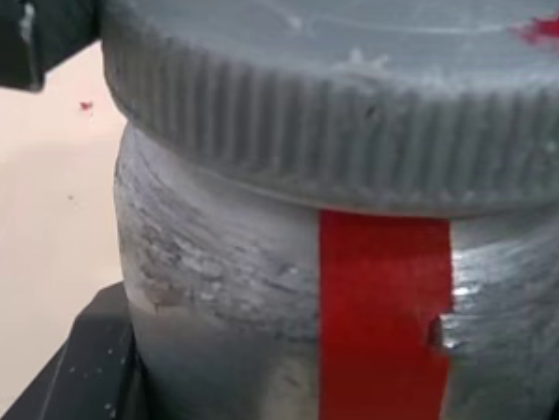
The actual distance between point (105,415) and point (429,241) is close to 3.1 centimeters.
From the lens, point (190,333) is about 6.1 centimeters away.
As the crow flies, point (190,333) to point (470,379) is 2.3 centimeters.
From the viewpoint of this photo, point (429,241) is 5.5 centimeters away.
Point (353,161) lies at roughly 5.1 centimeters from the camera.
